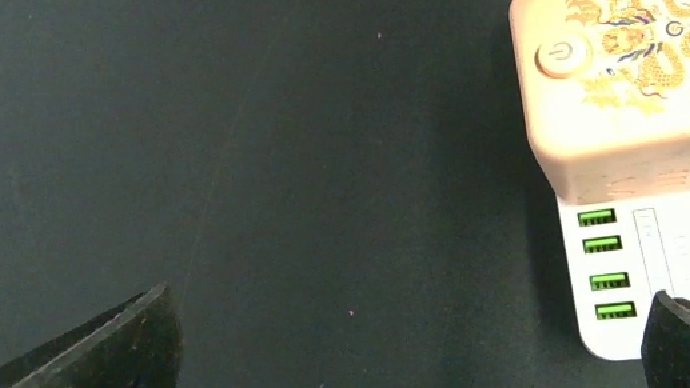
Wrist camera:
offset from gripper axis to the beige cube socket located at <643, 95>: Right by 56 millimetres, up by 27 millimetres.
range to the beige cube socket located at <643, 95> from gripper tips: 80 millimetres.
